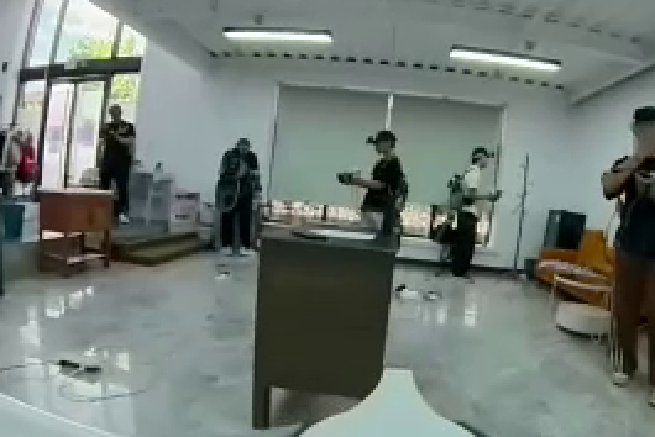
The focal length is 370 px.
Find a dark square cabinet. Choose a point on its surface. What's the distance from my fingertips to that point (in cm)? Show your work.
Where the fingertips would meet: pixel (410, 414), depth: about 11.0 cm
Dark square cabinet: pixel (325, 322), depth: about 126.6 cm
Forward = object depth - fingertip depth = 126.6 - 11.0 = 115.6 cm
Right of the fingertips: about -21.5 cm
Down from the fingertips: about 22.3 cm
Total distance = sqrt(forward^2 + right^2 + down^2) = sqrt(115.6^2 + (-21.5)^2 + 22.3^2) = 119.7 cm
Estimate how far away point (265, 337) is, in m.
1.279
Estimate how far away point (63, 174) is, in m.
4.448
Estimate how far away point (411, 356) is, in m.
2.193
